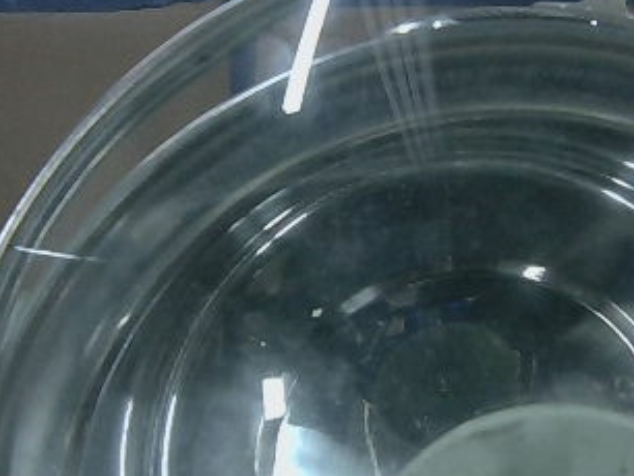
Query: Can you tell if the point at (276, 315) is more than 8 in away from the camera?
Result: Yes
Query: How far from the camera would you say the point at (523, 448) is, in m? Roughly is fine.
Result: 0.16 m, roughly.
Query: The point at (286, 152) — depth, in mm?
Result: Roughly 211 mm from the viewpoint.
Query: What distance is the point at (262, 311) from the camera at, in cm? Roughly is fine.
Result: Somewhere near 28 cm.
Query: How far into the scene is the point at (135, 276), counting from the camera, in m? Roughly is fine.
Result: It's 0.21 m away.
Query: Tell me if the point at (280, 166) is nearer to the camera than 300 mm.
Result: Yes
